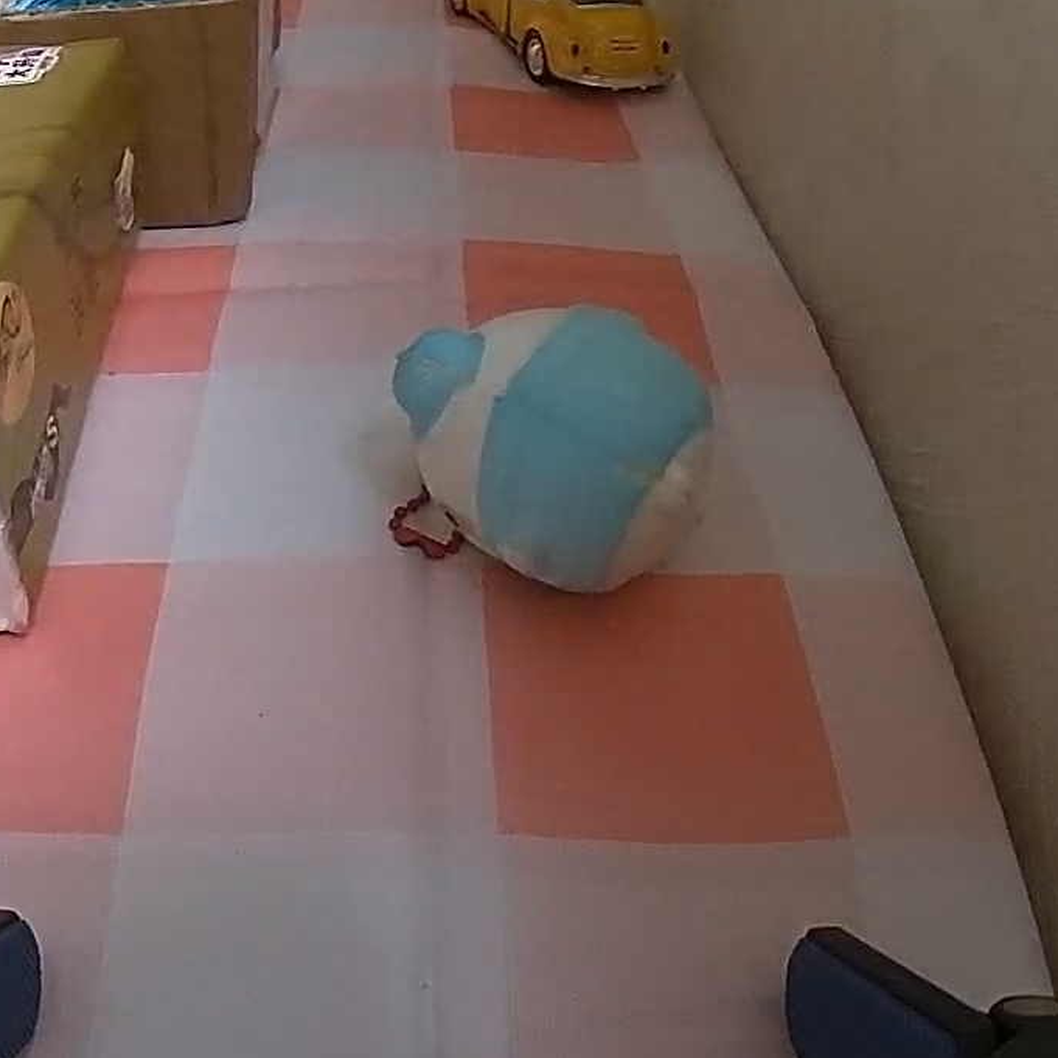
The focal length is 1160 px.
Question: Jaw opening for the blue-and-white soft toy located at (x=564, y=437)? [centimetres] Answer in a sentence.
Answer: A gripper closing on the blue-and-white soft toy located at (x=564, y=437) needs an opening of about 4.7 cm.

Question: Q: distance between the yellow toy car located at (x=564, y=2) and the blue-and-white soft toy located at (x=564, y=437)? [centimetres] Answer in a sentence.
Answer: From the yellow toy car located at (x=564, y=2) to the blue-and-white soft toy located at (x=564, y=437) it is 24.3 cm.

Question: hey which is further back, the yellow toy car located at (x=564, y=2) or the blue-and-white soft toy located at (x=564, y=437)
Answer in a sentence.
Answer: In this photo, of the yellow toy car located at (x=564, y=2) and the blue-and-white soft toy located at (x=564, y=437), the more distant one is the yellow toy car.

